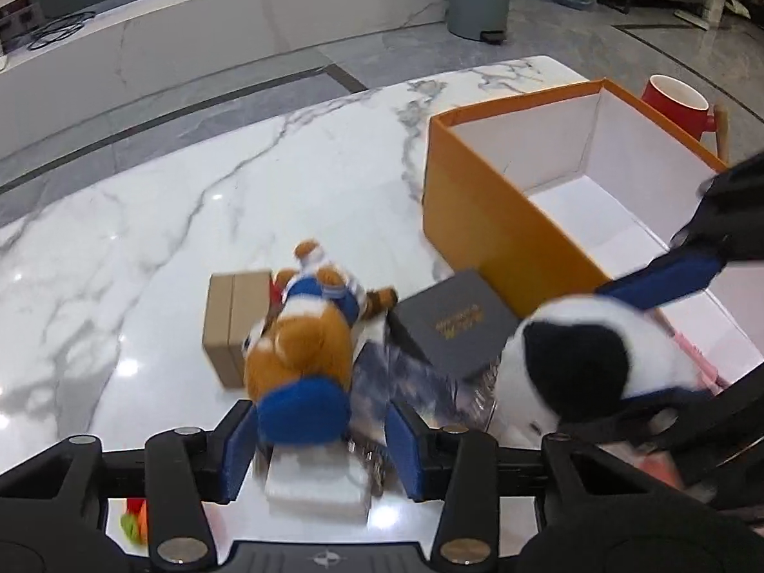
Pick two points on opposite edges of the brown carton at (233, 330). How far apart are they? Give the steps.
Actual span ≈ 7.9 cm
Edges: (227, 389), (241, 271)
Span in the image = sqrt((241 - 227)^2 + (389 - 271)^2) = 119 px
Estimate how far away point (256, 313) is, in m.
0.291
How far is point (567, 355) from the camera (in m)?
0.142
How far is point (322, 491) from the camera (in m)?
0.245
